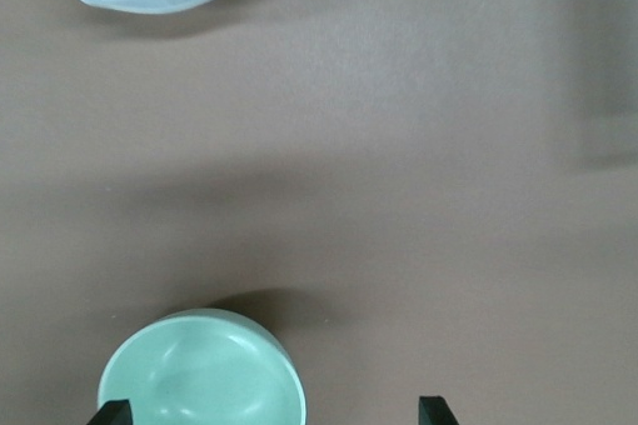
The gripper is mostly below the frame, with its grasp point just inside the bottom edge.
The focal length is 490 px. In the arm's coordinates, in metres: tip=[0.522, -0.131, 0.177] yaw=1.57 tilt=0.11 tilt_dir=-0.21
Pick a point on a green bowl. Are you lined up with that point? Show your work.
Green bowl: pixel (212, 385)
Spot straight below the gripper: (296, 257)
Gap right in the picture ≈ -0.064 m
Gap up in the picture ≈ -0.096 m
Picture right, in the arm's axes = (cos(yaw), sin(yaw)) = (cos(1.57), sin(1.57)) = (0.001, 1.000)
Picture up, in the arm's axes = (-sin(yaw), cos(yaw)) = (-1.000, 0.001)
Move = gap right · picture right + gap up · picture up = -0.064 · (0.001, 1.000) + (-0.096) · (-1.000, 0.001) = (0.096, -0.064) m
Target = tip + move = (0.522, -0.131) + (0.096, -0.064) = (0.618, -0.195) m
Length of the move = √(0.096² + (-0.064)²) = 0.115 m
Lined up (within 0.02 m)? 0.115 ≥ 0.02, so no
